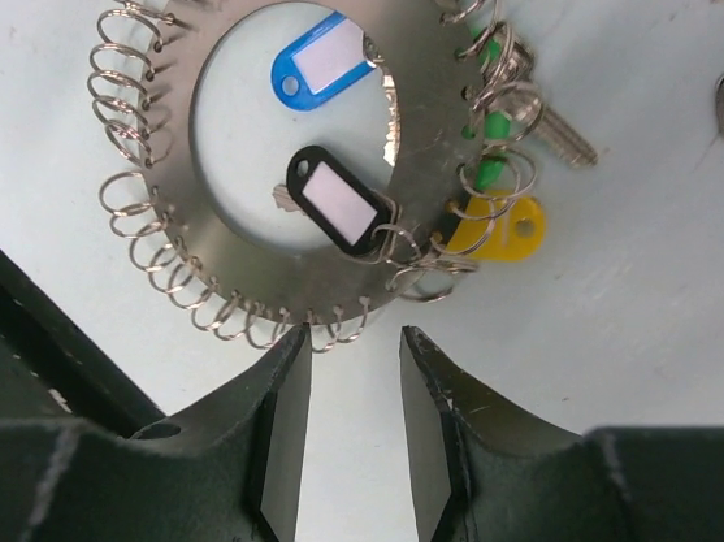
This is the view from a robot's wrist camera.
1. If the yellow key seen at <519, 230> slides right in the image, does the sideways gap between it and the blue tag seen at <323, 61> get smaller?
a: yes
b: no
b
2. Shove the blue tag seen at <323, 61> toward the yellow key seen at <519, 230>: does it go right or left in this picture?
a: left
b: right
b
3. If someone viewed this photo upside down, would the blue tag seen at <323, 61> look higher than the yellow key seen at <519, 230> to them?
a: no
b: yes
a
